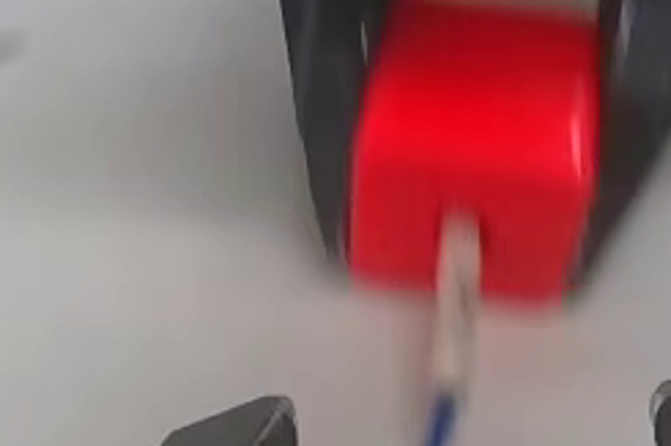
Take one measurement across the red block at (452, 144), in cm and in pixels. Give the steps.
True span ≈ 3.0 cm
Endpoints: (356, 134), (596, 161)
Span in pixels = √((596 - 356)² + (161 - 134)²) = 242 px
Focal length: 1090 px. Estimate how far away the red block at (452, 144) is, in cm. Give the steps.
Distance from the camera = focal length × true span / span in pixels = 1090 × 3.0 / 242 = 13.5 cm
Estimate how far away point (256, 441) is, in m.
0.08
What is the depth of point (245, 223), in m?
0.16
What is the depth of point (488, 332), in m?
0.15
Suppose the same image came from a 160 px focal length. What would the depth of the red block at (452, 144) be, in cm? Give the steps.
Distance from the camera = focal length × true span / span in pixels = 160 × 3.0 / 242 = 2.0 cm
